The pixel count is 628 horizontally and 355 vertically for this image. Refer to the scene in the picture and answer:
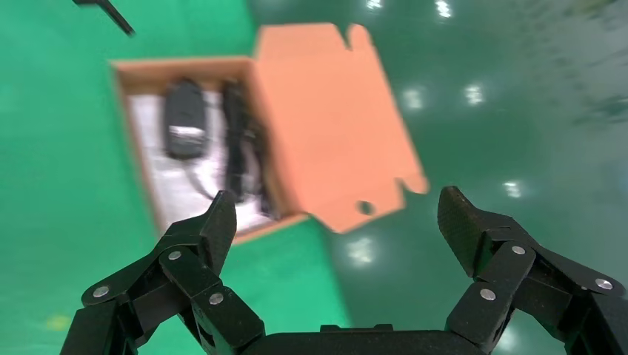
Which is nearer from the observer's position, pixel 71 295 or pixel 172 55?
pixel 71 295

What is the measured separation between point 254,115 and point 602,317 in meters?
0.472

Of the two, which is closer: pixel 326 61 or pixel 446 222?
pixel 446 222

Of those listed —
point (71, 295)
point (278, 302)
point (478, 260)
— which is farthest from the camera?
point (278, 302)

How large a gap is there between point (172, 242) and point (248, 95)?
0.427m

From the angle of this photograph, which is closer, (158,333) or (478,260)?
(478,260)

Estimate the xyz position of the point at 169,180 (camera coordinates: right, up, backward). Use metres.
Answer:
(-0.191, 0.001, -0.419)

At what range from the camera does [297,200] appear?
47.1 centimetres

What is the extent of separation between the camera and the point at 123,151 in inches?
15.85

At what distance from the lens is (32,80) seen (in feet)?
1.225

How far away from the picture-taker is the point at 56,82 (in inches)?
15.18

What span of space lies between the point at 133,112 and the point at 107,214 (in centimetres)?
13.7

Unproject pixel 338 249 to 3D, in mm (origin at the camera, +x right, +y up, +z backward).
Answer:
(37, -111, -523)

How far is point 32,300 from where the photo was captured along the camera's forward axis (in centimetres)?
32.3

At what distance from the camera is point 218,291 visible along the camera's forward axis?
0.085m

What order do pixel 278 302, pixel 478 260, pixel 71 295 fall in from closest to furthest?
1. pixel 478 260
2. pixel 71 295
3. pixel 278 302

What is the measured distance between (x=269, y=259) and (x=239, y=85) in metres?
0.270

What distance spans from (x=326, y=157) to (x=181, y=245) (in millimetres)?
399

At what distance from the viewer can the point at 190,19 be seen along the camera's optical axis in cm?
50.3

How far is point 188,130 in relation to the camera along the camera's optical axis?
0.433m

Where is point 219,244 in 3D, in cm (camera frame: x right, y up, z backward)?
(-3.7, -2.4, -12.3)

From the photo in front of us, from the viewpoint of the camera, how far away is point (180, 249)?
0.335 ft

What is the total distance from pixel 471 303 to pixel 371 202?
44.6 cm
